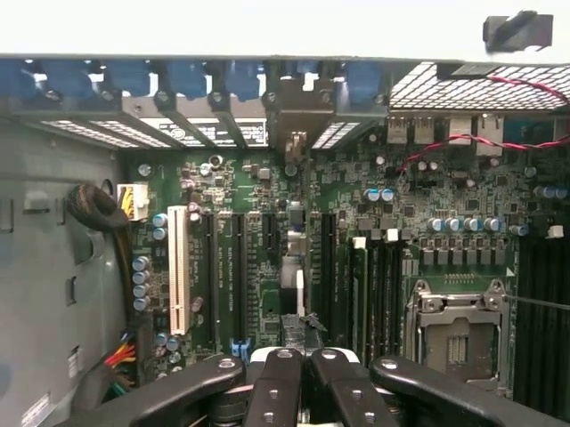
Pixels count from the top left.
How far does the spot at <24, 166> sit from the spot at <45, 99>? Measure in mm.
Roughly 38 millimeters in a straight line.

For the spot at <343, 311> and the spot at <24, 166>, whose distance to the camera is larger?
The farther one is the spot at <343, 311>.

From the camera's point of view, which is nearer: the spot at <435, 168> or the spot at <45, 99>?
Looks like the spot at <45, 99>.

How far does the spot at <394, 314> lie from the point of view of this shot? Measure in mm.
About 247 millimeters.

